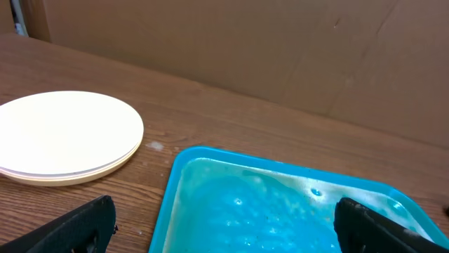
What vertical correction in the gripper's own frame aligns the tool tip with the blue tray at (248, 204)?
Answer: The gripper should go 15.6 cm down.
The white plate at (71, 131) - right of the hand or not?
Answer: Nope.
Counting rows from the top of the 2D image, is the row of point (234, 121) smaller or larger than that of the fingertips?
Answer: The row number is smaller for point (234, 121).
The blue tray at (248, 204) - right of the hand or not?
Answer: Yep.
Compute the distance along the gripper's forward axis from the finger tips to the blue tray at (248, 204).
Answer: Looks like 15.9 cm.
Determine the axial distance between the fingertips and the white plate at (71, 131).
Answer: 21.9 cm from the fingertips.
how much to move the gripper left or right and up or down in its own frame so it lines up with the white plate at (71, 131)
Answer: Shift 22.3 cm left and 7.7 cm down.
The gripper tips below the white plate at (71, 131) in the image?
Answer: Yep.
